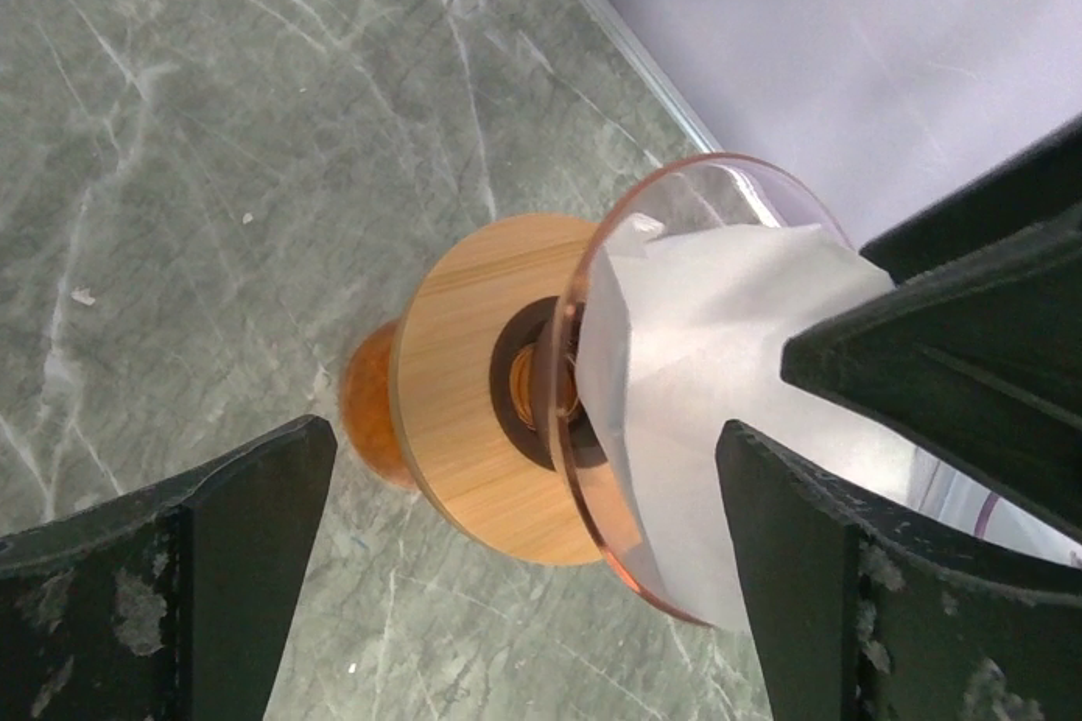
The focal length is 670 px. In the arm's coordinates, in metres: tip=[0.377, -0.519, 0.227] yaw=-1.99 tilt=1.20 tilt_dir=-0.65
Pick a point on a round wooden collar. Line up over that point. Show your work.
Round wooden collar: at (503, 499)
Spot straight below the gripper: (426, 452)
Offset right in the picture ~ 0.026 m
Offset up in the picture ~ -0.012 m
Picture right, in the arm's axes = (cos(yaw), sin(yaw)) = (cos(-1.99), sin(-1.99)) = (-0.407, -0.913)
Picture up, in the arm's axes = (-sin(yaw), cos(yaw)) = (0.913, -0.407)
Move = offset right * picture right + offset up * picture up = 0.026 * (-0.407, -0.913) + (-0.012) * (0.913, -0.407) = (-0.022, -0.019) m
Goal = tip + move = (0.377, -0.519) + (-0.022, -0.019) = (0.355, -0.538) m
Distance to move = sqrt((-0.022)**2 + (-0.019)**2) = 0.029 m
Lined up before the move (within 0.02 m)? 0.029 >= 0.02, so no
